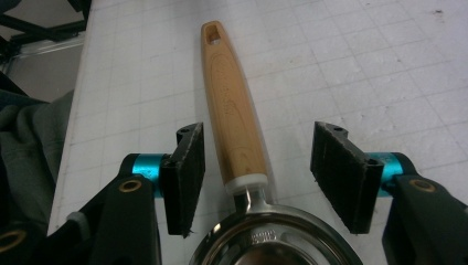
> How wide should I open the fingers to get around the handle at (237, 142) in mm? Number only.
22
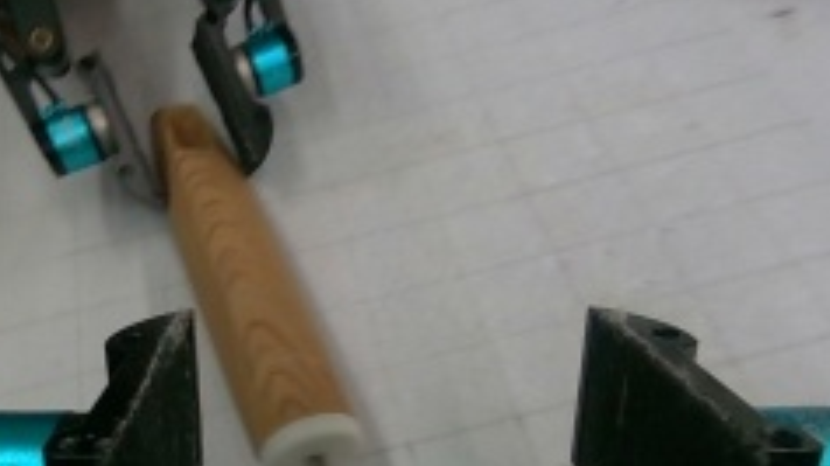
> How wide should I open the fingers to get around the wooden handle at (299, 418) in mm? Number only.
21
